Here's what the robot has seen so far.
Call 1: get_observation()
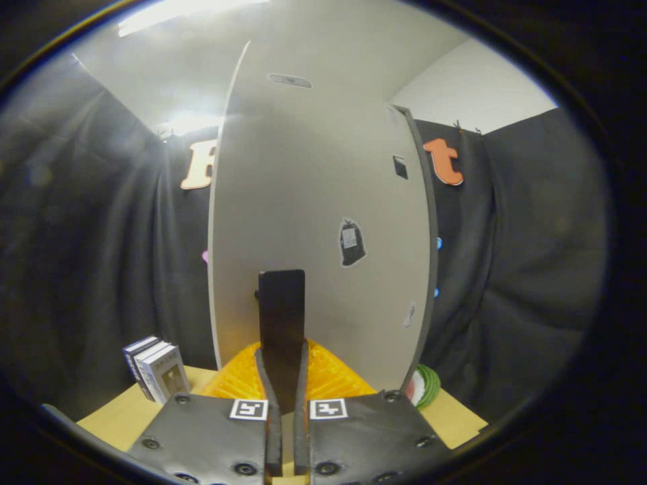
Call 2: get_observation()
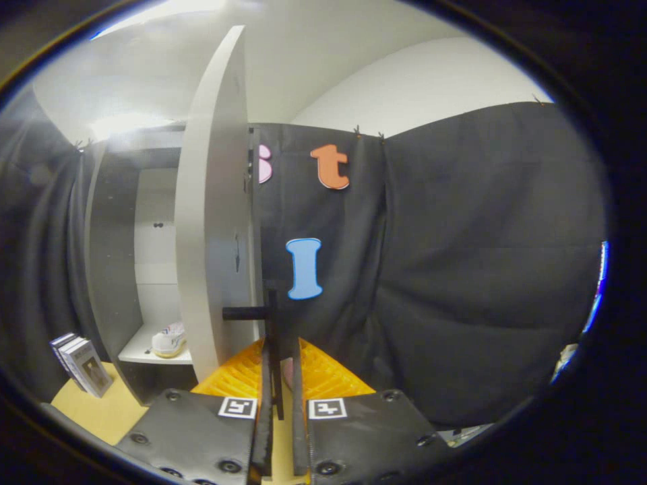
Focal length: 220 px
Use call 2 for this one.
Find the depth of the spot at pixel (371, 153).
12.7 inches
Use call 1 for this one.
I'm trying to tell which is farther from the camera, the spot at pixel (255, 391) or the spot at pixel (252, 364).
the spot at pixel (252, 364)
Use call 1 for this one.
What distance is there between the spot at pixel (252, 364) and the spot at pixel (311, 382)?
1.3 inches
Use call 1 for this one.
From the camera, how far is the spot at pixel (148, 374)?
4.9 inches
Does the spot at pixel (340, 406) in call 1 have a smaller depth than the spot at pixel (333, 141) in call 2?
yes
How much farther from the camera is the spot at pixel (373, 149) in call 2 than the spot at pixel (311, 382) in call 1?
9.6 inches
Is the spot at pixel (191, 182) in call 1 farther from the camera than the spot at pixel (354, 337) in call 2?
yes
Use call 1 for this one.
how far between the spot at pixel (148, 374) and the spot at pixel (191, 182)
16.6 inches
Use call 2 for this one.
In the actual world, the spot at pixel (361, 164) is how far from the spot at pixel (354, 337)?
12.0 inches
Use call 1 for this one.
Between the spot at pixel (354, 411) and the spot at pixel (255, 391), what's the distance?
1.7 inches
